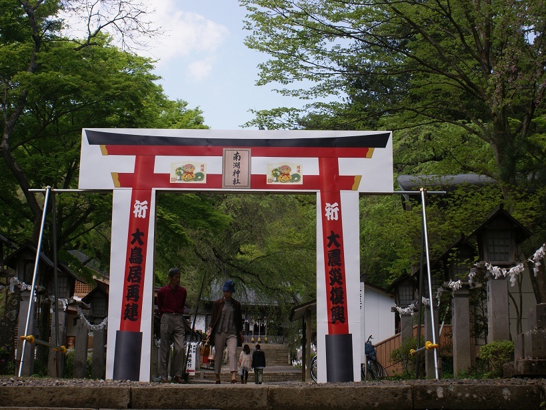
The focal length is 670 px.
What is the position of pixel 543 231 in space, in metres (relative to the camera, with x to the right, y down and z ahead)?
(5.29, 0.52, 13.24)

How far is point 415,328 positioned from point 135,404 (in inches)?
473

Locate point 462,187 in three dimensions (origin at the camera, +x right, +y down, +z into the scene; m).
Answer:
(4.83, -0.45, 17.21)

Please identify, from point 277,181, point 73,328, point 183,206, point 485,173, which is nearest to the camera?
point 277,181

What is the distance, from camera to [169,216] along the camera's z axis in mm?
18417

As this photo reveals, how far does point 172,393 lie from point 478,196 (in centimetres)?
1134

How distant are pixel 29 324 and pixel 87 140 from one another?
3.17 metres

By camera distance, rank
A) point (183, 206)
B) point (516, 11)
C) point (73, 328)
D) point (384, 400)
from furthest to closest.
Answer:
point (73, 328) → point (183, 206) → point (516, 11) → point (384, 400)

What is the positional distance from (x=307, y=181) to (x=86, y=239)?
12.0 meters

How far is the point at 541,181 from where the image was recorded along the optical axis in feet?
44.6

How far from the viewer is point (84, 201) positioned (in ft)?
63.2

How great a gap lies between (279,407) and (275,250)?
18581 mm

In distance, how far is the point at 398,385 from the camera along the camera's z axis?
6.79 meters

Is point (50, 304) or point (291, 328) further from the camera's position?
point (291, 328)

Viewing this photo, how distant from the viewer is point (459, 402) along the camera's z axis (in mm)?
6572

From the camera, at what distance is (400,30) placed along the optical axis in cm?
1830

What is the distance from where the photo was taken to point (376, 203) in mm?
25362

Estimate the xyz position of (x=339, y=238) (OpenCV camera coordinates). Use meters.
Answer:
(1.07, 0.55, 10.94)

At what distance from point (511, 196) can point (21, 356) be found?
406 inches

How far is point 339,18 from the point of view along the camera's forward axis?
1721cm

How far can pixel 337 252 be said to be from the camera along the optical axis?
35.8 feet

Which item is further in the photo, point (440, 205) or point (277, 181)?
point (440, 205)

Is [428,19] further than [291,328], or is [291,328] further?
[291,328]
